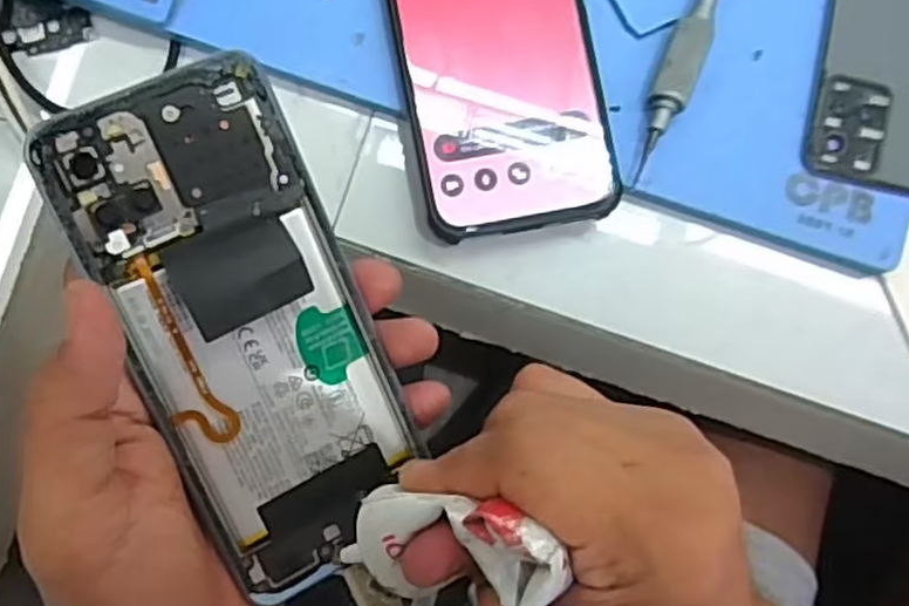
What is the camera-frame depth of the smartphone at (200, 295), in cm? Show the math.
Opposite edges: (103, 97), (335, 568)
Real size across the line of sight ≈ 16.1 cm
Size in pixels = √((335 - 103)² + (568 - 97)²) = 525 px
Focal length ≈ 830 px
Depth = focal length · real size / size in pixels = 830 · 16.1 / 525 = 25.5 cm
